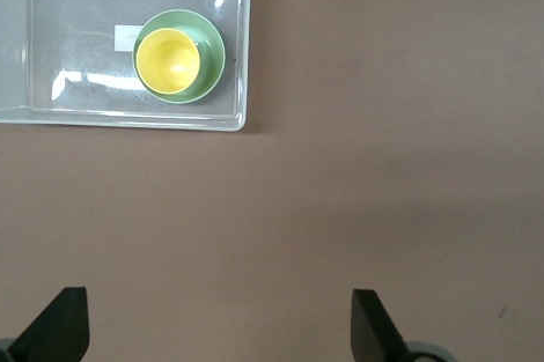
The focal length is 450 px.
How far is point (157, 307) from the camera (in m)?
0.65
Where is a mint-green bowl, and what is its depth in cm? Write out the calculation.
Location: (181, 20)
Opposite edges: (179, 9), (179, 103)
Size in the image = 103 - 9 = 94 px
Real size ≈ 12.1 cm
Distance from the camera = focal length × real size / size in the image = 450 × 12.1 / 94 = 57.9 cm
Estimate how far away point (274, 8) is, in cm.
61.1
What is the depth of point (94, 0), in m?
0.61
